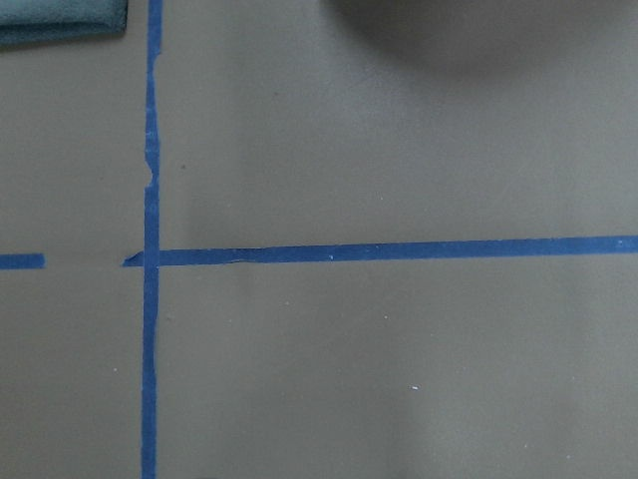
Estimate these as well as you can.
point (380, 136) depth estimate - 280 mm.
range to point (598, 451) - 255 mm.
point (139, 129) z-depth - 295 mm.
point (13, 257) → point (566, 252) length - 342 mm.
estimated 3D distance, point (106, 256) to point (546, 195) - 271 mm.
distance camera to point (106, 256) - 292 mm.
